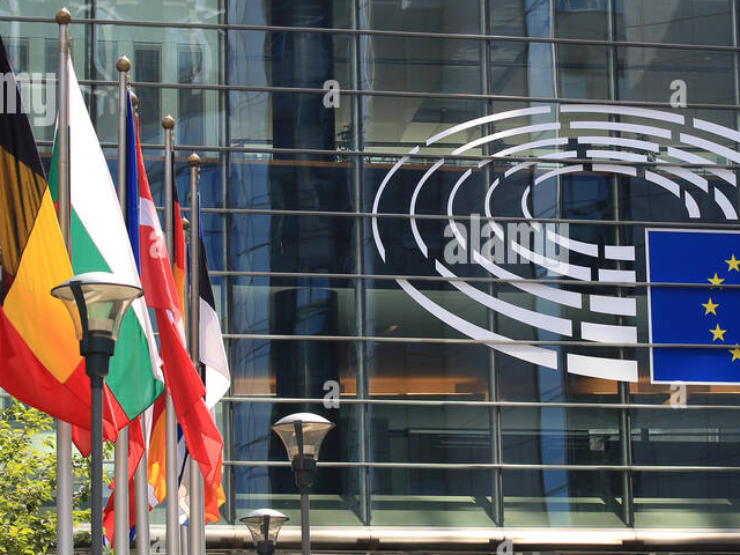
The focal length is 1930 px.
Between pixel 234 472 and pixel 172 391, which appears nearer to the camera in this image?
pixel 172 391

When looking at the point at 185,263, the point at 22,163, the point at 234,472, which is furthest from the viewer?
the point at 234,472

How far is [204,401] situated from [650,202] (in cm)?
1846

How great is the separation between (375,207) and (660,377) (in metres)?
6.38

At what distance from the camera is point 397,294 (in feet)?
120

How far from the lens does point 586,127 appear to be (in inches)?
1475

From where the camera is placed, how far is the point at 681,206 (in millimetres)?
37462

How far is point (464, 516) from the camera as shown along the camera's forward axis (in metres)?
35.7

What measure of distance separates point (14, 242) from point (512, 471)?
1890 cm

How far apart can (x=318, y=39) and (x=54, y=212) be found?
19.7 metres

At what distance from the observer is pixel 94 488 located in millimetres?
15788

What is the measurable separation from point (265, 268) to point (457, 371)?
4.10 metres

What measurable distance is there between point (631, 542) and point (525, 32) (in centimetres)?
1024

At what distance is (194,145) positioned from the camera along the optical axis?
120ft

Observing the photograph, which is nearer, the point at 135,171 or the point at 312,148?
the point at 135,171

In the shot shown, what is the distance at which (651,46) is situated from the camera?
1501 inches

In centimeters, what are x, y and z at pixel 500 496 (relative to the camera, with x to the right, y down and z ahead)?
(243, 409, 3587)

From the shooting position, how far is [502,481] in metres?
35.9

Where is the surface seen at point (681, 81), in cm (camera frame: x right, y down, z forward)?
(619, -391, 3808)

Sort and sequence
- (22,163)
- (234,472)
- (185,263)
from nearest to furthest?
1. (22,163)
2. (185,263)
3. (234,472)

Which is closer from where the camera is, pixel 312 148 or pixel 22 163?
pixel 22 163

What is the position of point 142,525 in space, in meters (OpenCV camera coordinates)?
(-2.35, 2.57, 20.16)

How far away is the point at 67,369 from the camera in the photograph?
59.2 ft
